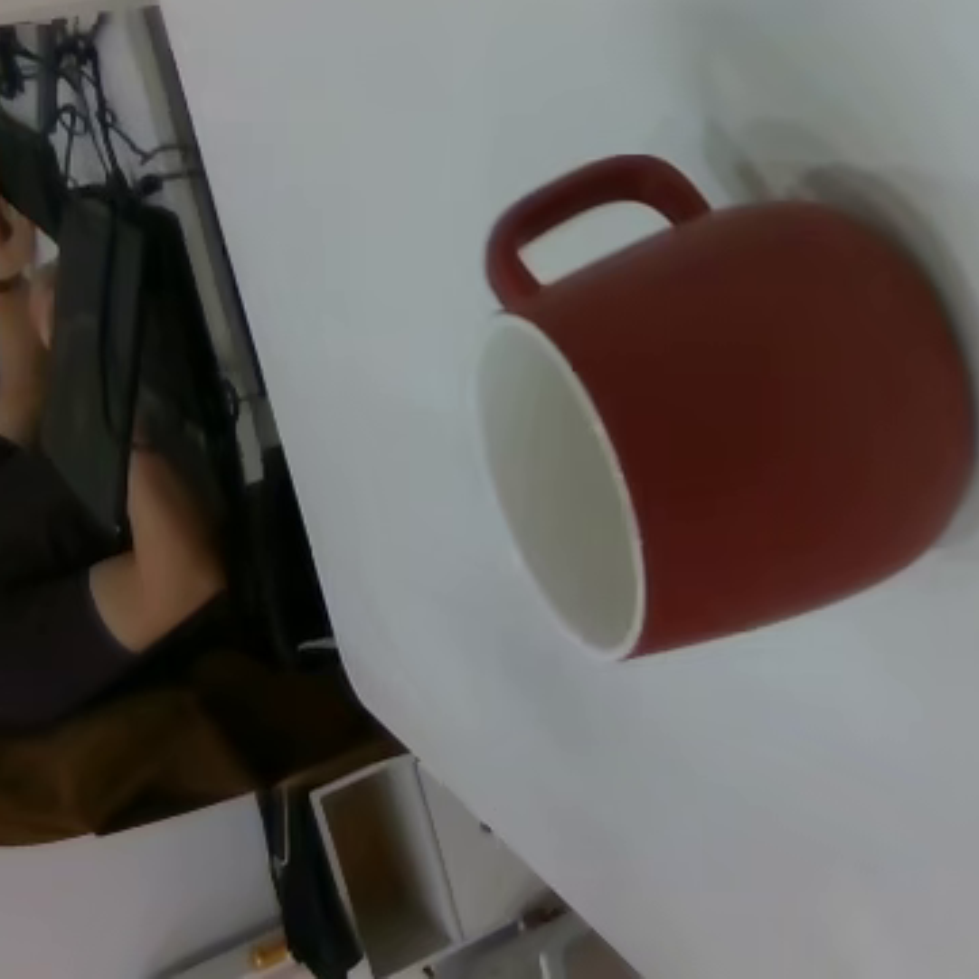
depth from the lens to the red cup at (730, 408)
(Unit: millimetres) 328 millimetres
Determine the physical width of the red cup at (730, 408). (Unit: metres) 0.110 metres
